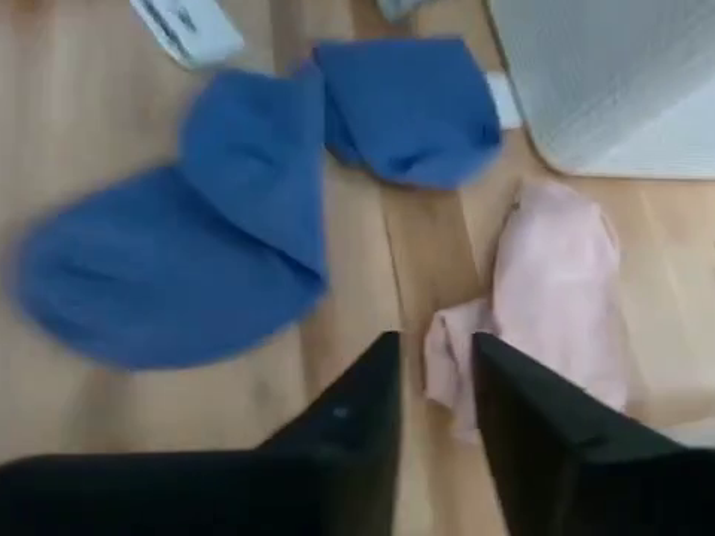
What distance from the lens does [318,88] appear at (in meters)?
0.229

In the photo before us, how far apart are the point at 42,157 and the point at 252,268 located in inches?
3.41

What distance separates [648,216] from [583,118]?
99 millimetres

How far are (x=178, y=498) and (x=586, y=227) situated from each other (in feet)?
0.846

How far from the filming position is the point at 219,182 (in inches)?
7.67

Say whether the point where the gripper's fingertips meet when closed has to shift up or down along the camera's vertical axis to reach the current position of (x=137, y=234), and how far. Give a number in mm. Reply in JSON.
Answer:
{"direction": "up", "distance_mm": 31}

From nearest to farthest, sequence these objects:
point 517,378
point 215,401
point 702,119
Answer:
point 517,378
point 215,401
point 702,119

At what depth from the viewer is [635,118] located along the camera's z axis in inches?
8.44

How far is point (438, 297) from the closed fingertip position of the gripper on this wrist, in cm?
11.5

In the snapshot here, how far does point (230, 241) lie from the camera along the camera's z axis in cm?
19.0

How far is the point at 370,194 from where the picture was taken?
22.8 cm

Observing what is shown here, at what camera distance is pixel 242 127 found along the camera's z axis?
0.209 meters

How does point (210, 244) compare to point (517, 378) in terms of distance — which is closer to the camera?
point (517, 378)

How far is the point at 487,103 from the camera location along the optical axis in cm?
24.7

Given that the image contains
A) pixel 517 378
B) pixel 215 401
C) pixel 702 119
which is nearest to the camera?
pixel 517 378

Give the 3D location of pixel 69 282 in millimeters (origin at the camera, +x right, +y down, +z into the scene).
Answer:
(-96, 5, 169)

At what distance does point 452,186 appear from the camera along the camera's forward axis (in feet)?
0.763

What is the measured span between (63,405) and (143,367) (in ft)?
0.085

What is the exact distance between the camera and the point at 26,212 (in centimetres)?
18.0

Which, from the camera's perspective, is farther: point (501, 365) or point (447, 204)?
point (447, 204)

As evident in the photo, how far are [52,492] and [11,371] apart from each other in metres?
0.153

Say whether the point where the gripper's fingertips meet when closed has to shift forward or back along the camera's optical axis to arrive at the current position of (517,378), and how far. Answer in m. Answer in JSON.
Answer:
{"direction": "back", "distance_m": 0.029}

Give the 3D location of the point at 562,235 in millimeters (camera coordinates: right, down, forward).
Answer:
(108, -17, 244)

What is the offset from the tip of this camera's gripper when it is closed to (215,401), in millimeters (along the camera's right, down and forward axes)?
(-71, 29, 70)

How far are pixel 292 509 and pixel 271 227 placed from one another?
162 millimetres

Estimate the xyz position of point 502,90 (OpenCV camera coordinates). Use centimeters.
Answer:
(8.7, -10.6, 28.0)
